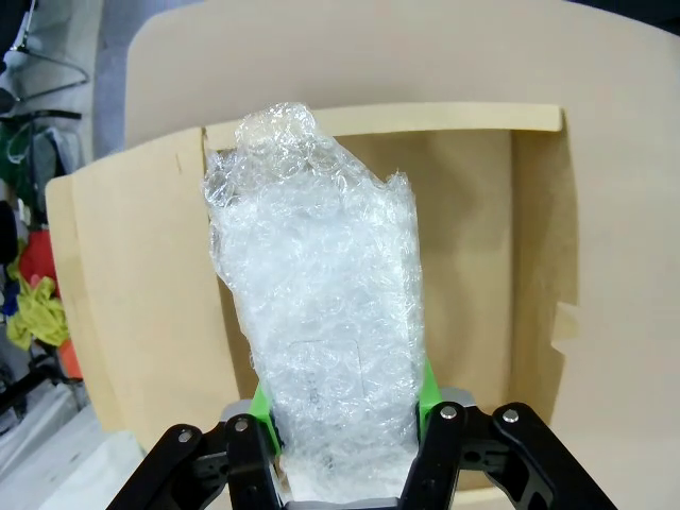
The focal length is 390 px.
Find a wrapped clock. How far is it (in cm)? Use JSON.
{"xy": [320, 308], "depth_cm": 10.3}
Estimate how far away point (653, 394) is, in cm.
27.3
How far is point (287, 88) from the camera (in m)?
0.250
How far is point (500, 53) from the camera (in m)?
0.231
